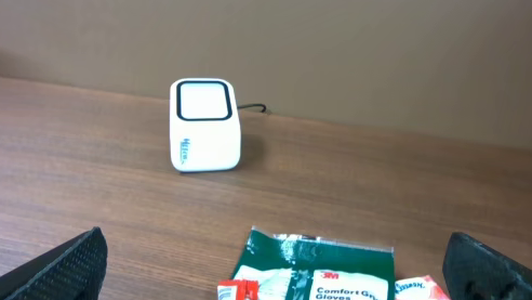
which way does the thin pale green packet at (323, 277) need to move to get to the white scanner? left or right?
left
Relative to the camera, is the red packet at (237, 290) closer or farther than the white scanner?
closer
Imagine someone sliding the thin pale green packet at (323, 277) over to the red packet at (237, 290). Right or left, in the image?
left
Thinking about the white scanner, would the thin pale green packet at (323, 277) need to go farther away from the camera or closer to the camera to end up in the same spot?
farther
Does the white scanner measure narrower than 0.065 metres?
Nope.
